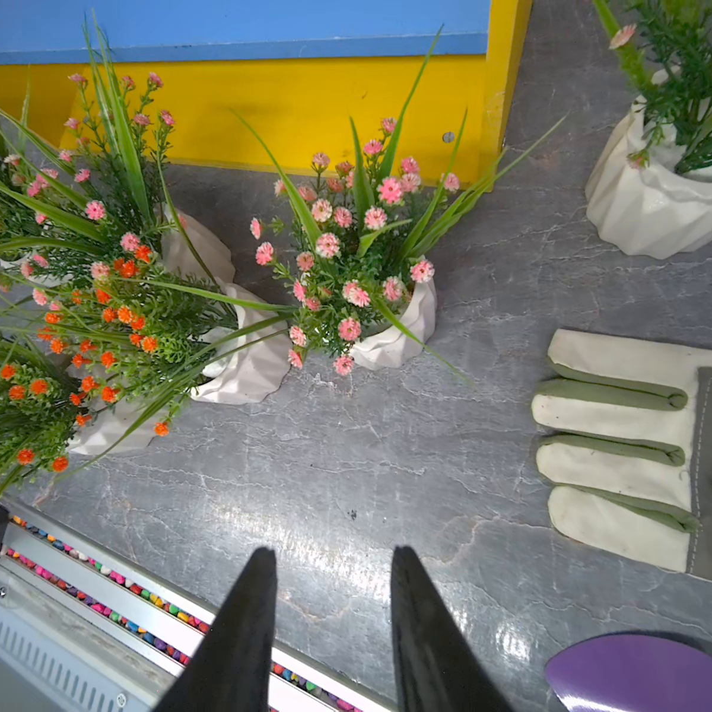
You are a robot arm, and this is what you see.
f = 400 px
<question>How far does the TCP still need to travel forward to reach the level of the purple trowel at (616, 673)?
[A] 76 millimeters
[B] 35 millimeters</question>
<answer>A</answer>
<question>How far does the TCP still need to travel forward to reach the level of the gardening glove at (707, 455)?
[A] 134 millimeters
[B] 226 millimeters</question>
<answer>A</answer>
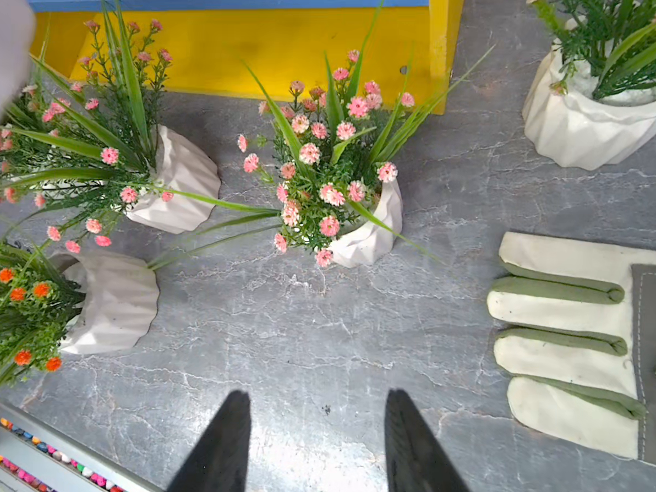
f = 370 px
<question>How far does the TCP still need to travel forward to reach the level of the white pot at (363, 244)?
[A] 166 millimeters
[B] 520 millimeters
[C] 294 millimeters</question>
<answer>A</answer>
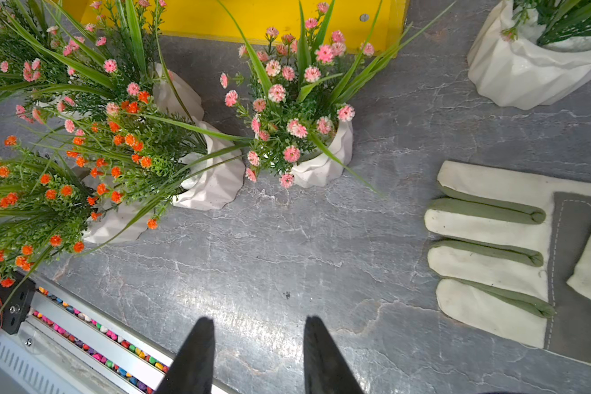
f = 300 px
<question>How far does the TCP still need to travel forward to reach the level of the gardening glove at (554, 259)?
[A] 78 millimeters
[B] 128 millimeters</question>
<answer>B</answer>
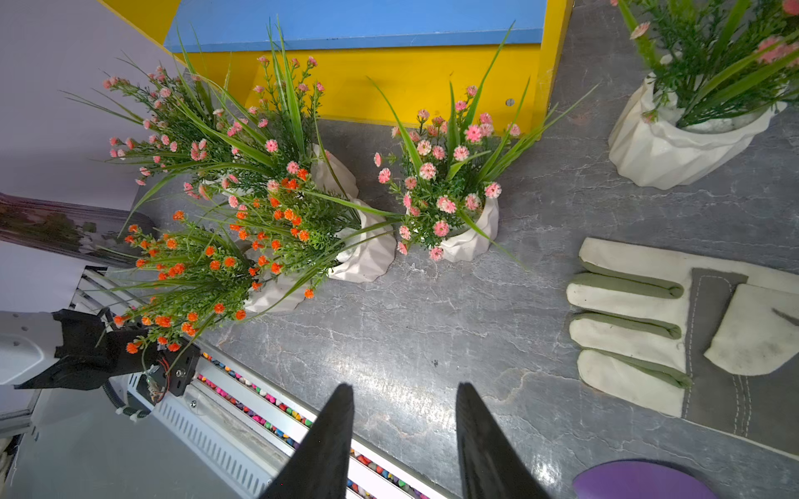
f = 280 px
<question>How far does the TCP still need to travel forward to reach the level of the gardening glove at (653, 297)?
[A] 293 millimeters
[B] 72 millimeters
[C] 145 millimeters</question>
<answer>C</answer>
